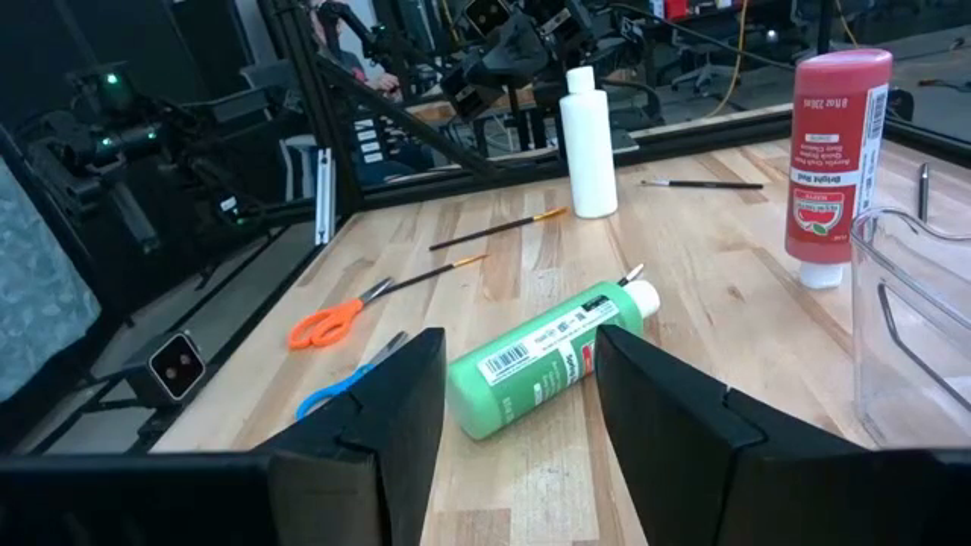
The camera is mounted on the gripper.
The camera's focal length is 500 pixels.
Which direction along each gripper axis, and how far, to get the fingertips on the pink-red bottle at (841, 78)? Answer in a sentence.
It needs 7.9 inches right, 2.3 inches up and 8.5 inches forward.
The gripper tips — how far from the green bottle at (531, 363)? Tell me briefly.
About 7.6 inches from the green bottle at (531, 363).
